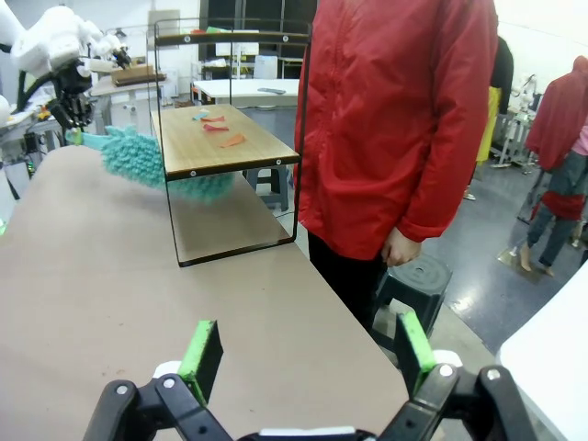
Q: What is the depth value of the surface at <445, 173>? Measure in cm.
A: 47.7 cm.
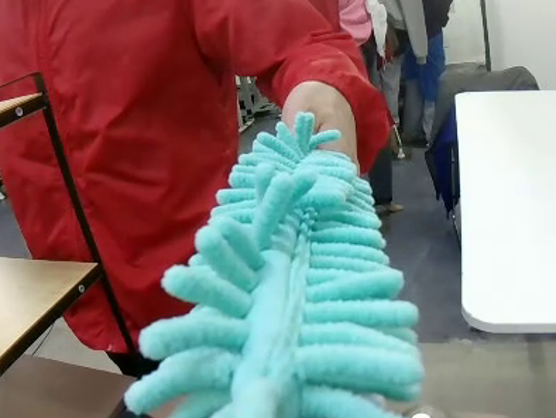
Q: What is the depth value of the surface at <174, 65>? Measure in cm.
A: 58.4 cm.
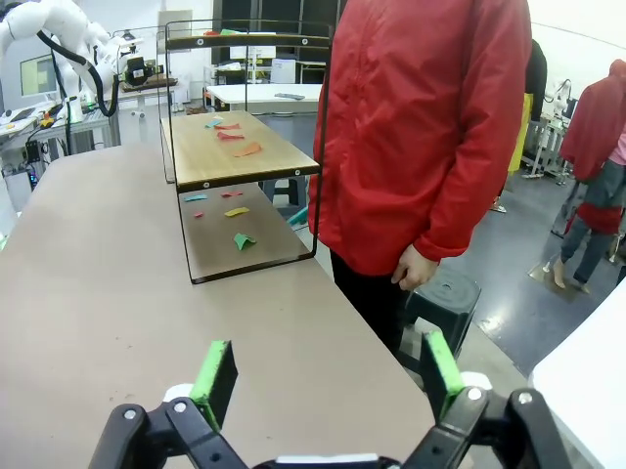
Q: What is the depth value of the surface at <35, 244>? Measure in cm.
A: 54.7 cm.
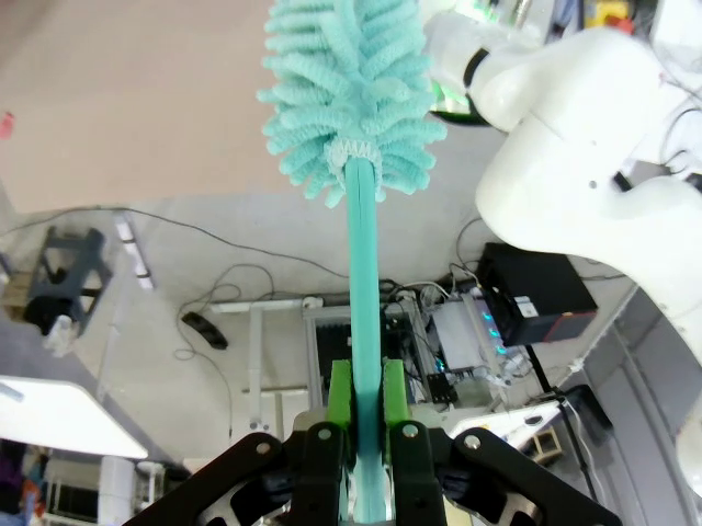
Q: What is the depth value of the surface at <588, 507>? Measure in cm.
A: 7.1 cm.
